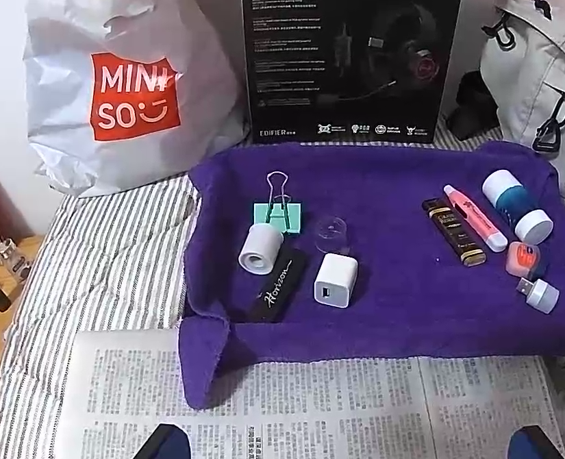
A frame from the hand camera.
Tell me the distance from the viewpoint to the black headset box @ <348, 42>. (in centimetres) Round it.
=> roughly 39 cm
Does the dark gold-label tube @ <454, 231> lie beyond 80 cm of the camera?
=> no
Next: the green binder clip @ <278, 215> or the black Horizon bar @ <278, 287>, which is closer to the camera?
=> the black Horizon bar
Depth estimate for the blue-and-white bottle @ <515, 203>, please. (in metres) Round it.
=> roughly 0.34 m
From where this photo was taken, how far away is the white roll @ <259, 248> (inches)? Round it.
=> roughly 13 in
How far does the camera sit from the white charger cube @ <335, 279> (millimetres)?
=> roughly 300 mm
